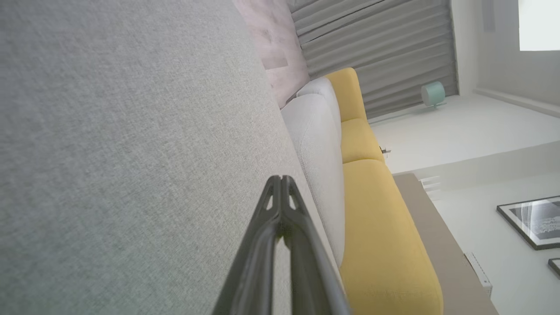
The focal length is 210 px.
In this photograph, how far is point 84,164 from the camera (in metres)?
0.103

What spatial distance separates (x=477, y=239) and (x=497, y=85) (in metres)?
2.420

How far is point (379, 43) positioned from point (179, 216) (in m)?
3.694

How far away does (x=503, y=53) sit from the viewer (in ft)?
7.589

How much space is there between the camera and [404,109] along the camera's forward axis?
10.782ft

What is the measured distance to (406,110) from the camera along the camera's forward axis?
3.199 meters

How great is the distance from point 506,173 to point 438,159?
1.669ft

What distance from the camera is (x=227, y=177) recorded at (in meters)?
0.198

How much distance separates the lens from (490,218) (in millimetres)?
1435

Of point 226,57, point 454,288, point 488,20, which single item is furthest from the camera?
point 488,20

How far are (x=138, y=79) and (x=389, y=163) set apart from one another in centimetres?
224.5

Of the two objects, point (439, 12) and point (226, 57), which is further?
point (439, 12)

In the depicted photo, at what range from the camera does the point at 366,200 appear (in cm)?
121.7

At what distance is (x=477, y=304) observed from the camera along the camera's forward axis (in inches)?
32.56

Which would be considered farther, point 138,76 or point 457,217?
point 457,217

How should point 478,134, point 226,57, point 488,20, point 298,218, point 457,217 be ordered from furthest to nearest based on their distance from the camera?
point 488,20
point 478,134
point 457,217
point 226,57
point 298,218

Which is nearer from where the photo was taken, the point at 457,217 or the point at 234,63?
the point at 234,63

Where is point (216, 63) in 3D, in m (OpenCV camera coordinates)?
(-0.068, -0.112, 0.229)

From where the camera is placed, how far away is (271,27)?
1.920 m

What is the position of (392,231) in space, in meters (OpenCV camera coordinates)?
(0.516, 0.295, 0.968)

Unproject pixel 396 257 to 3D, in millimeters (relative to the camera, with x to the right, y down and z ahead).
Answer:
(470, 364, 847)

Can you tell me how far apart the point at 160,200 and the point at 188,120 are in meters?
0.069
